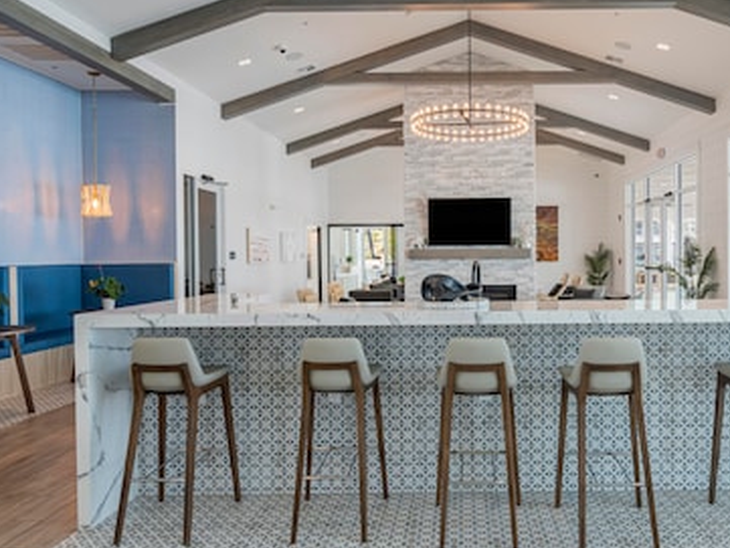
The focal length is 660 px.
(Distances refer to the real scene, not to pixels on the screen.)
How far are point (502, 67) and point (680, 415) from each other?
760 centimetres

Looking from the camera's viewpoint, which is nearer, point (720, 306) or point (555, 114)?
point (720, 306)

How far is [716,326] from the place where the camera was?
11.0 ft

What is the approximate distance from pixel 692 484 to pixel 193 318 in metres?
2.74

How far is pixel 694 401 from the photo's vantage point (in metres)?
3.40

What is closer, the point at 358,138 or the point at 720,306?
the point at 720,306

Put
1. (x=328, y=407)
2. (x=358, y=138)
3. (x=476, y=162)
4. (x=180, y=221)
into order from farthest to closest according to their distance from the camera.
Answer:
(x=358, y=138), (x=476, y=162), (x=180, y=221), (x=328, y=407)

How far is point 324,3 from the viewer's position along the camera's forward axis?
6.18 metres

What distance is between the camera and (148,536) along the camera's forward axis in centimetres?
333

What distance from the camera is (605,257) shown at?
1391 centimetres

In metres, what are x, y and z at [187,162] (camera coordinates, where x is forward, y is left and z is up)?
(8.01, 1.99, 1.29)

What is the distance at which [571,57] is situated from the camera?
8312 millimetres

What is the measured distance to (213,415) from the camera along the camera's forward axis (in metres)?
3.82

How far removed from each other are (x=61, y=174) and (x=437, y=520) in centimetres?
591

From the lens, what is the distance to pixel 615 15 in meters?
6.75

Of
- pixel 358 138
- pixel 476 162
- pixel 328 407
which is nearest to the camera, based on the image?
pixel 328 407

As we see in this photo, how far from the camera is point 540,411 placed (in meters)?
3.52

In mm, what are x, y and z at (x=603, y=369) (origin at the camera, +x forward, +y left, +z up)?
(2786, -1044, -417)

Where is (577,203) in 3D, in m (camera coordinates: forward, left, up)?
(14.37, -4.79, 1.60)

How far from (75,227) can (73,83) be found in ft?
4.95

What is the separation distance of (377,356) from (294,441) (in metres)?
0.65

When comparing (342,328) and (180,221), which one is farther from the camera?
(180,221)

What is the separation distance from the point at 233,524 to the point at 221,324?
3.22ft
